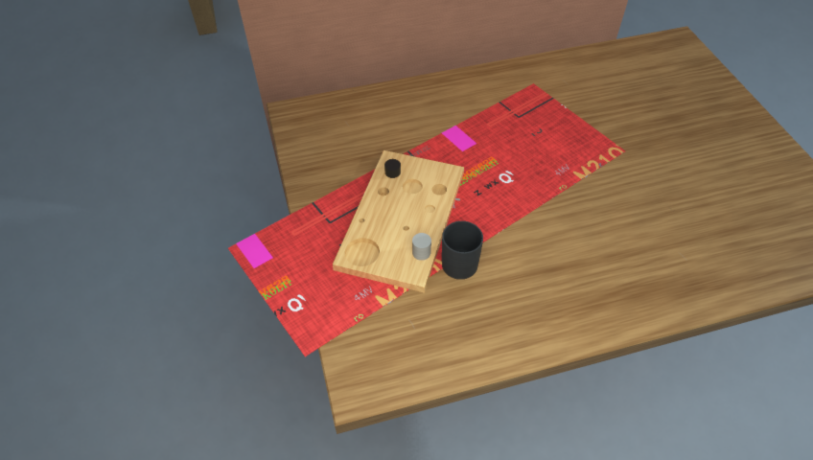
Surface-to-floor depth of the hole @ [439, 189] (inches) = 0.4
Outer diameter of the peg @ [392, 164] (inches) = 0.9
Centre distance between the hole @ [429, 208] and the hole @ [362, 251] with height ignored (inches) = 4.6
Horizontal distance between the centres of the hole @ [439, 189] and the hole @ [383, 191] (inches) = 3.2
